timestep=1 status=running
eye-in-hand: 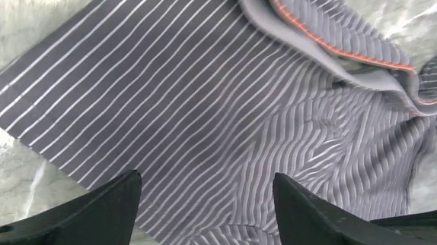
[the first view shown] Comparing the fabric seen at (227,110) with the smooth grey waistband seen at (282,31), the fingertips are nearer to the fabric.
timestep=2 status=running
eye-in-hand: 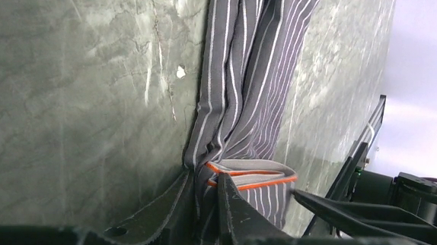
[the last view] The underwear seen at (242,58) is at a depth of 15 centimeters.
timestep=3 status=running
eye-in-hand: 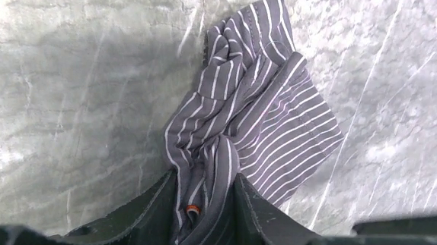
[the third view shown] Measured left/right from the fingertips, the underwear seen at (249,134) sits 2 centimeters right.
